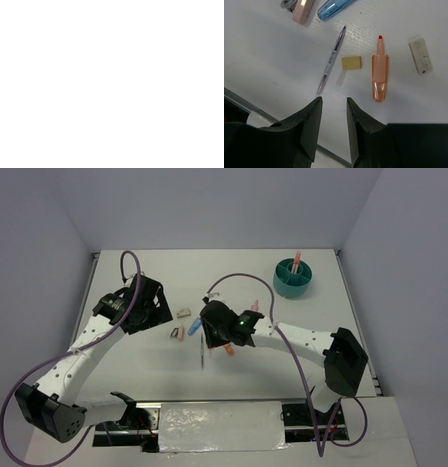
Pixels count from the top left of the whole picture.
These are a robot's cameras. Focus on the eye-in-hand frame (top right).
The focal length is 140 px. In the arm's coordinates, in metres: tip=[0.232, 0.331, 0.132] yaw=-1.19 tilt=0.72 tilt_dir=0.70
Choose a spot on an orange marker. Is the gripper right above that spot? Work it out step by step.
Orange marker: at (380, 70)
Going straight down, the gripper lands at: (352, 81)
Error right in the image ≈ 0.048 m
Error up in the image ≈ 0.025 m
Image right, in the arm's axes = (cos(yaw), sin(yaw)) = (cos(-1.19), sin(-1.19)) = (0.372, -0.928)
Image up, in the arm's axes = (-sin(yaw), cos(yaw)) = (0.928, 0.372)
Move = error right × image right + error up × image up = 0.048 × (0.372, -0.928) + 0.025 × (0.928, 0.372) = (0.041, -0.035) m
Goal = tip + move = (0.232, 0.331) + (0.041, -0.035) = (0.273, 0.296) m
Length of the move = √(0.041² + (-0.035)²) = 0.054 m
Lined up (within 0.02 m)? 0.054 ≥ 0.02, so no
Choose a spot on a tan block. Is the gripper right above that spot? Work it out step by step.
Tan block: at (350, 63)
Going straight down, the gripper lands at: (352, 81)
Error right in the image ≈ -0.002 m
Error up in the image ≈ 0.035 m
Image right, in the arm's axes = (cos(yaw), sin(yaw)) = (cos(-1.19), sin(-1.19)) = (0.372, -0.928)
Image up, in the arm's axes = (-sin(yaw), cos(yaw)) = (0.928, 0.372)
Move = error right × image right + error up × image up = -0.002 × (0.372, -0.928) + 0.035 × (0.928, 0.372) = (0.032, 0.015) m
Goal = tip + move = (0.232, 0.331) + (0.032, 0.015) = (0.264, 0.346) m
Length of the move = √(0.032² + 0.015²) = 0.035 m
Lined up (within 0.02 m)? 0.035 ≥ 0.02, so no
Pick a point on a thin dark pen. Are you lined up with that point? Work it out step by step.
Thin dark pen: at (330, 61)
Going straight down, the gripper lands at: (352, 81)
Error right in the image ≈ -0.042 m
Error up in the image ≈ 0.037 m
Image right, in the arm's axes = (cos(yaw), sin(yaw)) = (cos(-1.19), sin(-1.19)) = (0.372, -0.928)
Image up, in the arm's axes = (-sin(yaw), cos(yaw)) = (0.928, 0.372)
Move = error right × image right + error up × image up = -0.042 × (0.372, -0.928) + 0.037 × (0.928, 0.372) = (0.019, 0.053) m
Goal = tip + move = (0.232, 0.331) + (0.019, 0.053) = (0.251, 0.384) m
Length of the move = √(0.019² + 0.053²) = 0.056 m
Lined up (within 0.02 m)? 0.056 ≥ 0.02, so no
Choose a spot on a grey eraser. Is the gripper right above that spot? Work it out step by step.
Grey eraser: at (420, 56)
Going straight down, the gripper lands at: (352, 81)
Error right in the image ≈ 0.107 m
Error up in the image ≈ 0.048 m
Image right, in the arm's axes = (cos(yaw), sin(yaw)) = (cos(-1.19), sin(-1.19)) = (0.372, -0.928)
Image up, in the arm's axes = (-sin(yaw), cos(yaw)) = (0.928, 0.372)
Move = error right × image right + error up × image up = 0.107 × (0.372, -0.928) + 0.048 × (0.928, 0.372) = (0.084, -0.081) m
Goal = tip + move = (0.232, 0.331) + (0.084, -0.081) = (0.316, 0.250) m
Length of the move = √(0.084² + (-0.081)²) = 0.117 m
Lined up (within 0.02 m)? 0.117 ≥ 0.02, so no
